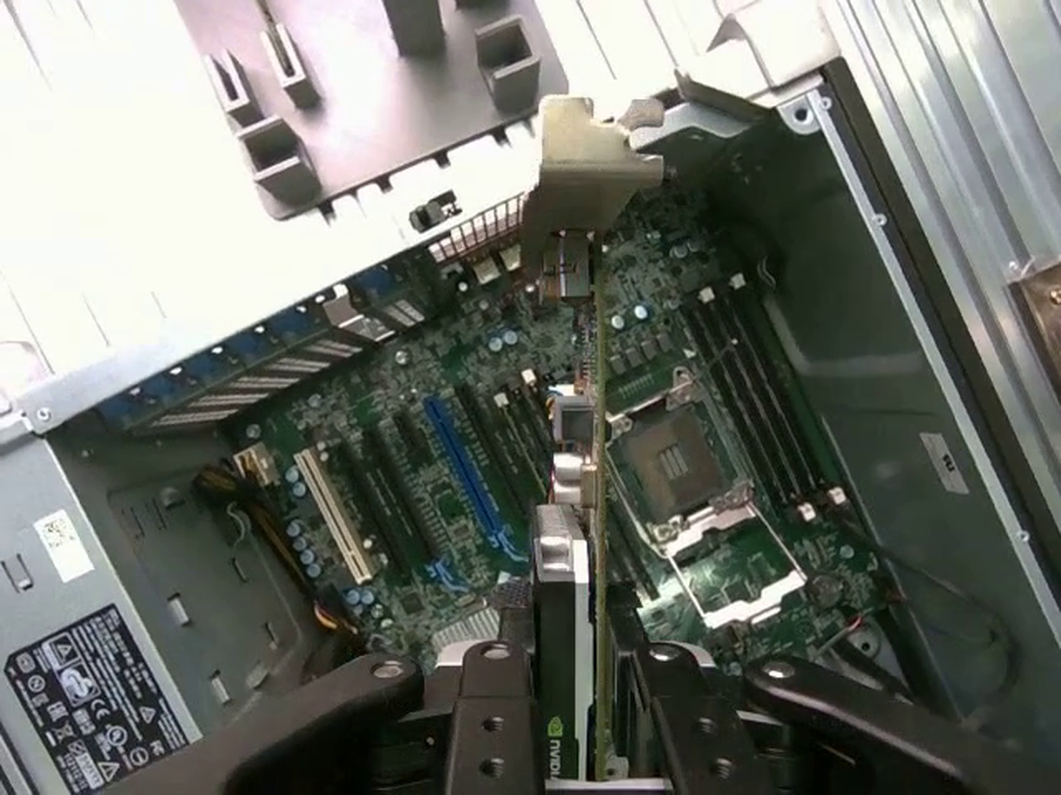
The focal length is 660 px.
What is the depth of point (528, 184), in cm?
24.7
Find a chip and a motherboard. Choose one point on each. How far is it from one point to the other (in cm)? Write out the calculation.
Chip: at (668, 454), depth ≈ 39.9 cm
Motherboard: at (403, 462), depth ≈ 39.7 cm
Offset across the image ≈ 16.1 cm
Depth offset = 39.9 − 39.7 = 0.2 cm
Distance = √(offset across the image² + depth offset²) = √(16.1² + 0.2²) = 16.1 cm
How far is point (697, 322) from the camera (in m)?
0.397
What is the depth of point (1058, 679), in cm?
27.9
